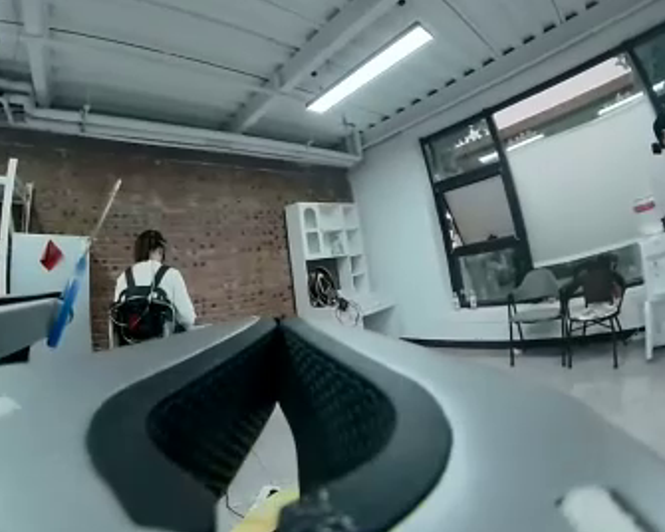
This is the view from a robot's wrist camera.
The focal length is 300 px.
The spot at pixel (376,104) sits 118.4 inches from the camera.
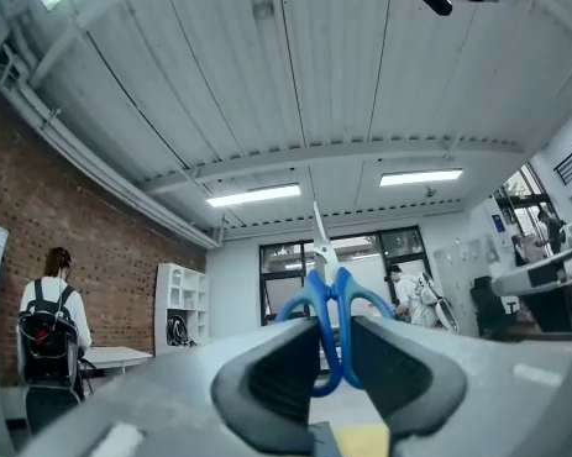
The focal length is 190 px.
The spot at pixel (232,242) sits 154.2 inches from the camera.
